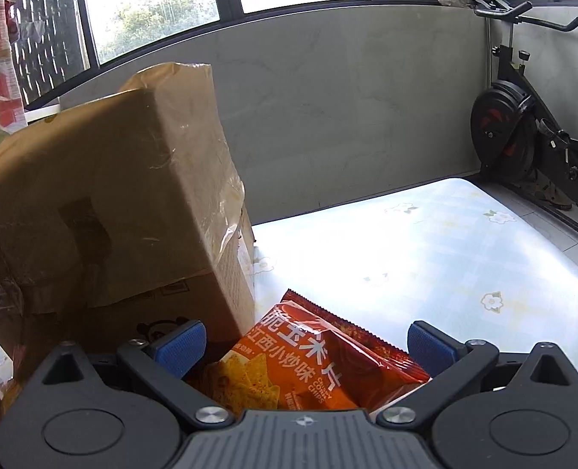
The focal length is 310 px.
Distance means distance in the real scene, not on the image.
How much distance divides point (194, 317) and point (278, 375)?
84 millimetres

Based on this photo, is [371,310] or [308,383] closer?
[308,383]

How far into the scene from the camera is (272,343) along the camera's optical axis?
0.560 ft

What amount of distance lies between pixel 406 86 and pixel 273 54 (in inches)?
26.18

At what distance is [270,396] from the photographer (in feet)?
0.470

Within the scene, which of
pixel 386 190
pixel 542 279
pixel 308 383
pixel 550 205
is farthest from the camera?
pixel 386 190

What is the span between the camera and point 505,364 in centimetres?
7.1

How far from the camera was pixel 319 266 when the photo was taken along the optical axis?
0.340 meters

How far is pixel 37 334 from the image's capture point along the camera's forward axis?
204 millimetres

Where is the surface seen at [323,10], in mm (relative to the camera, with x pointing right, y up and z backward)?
(143, 1024, -1197)

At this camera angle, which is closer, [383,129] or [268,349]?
[268,349]

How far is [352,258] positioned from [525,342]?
0.650 feet

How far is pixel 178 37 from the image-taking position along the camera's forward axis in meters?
1.256

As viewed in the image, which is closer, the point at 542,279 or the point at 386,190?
the point at 542,279

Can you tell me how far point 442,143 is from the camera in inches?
60.96

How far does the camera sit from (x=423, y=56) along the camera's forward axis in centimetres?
133.5

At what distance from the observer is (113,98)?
5.55 inches

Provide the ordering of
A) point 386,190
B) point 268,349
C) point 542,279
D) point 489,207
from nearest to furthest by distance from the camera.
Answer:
point 268,349
point 542,279
point 489,207
point 386,190

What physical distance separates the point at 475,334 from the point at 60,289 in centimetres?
31.2

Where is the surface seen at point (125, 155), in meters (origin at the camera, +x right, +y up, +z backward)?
(-0.088, 0.043, -0.153)

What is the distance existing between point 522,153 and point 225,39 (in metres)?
1.406

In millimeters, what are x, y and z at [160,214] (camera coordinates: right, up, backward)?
(-73, 12, -171)

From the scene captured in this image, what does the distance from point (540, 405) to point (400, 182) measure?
1.703m
